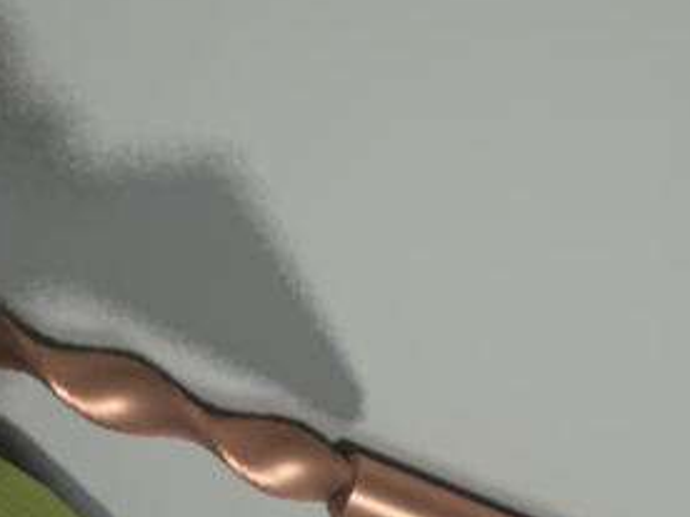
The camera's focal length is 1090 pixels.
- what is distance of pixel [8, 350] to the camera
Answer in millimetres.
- 179 mm
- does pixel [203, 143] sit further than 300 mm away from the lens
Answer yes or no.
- no
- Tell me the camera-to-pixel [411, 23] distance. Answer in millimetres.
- 186 mm
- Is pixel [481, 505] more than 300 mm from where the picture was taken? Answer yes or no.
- no
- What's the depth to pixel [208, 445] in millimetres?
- 185 mm
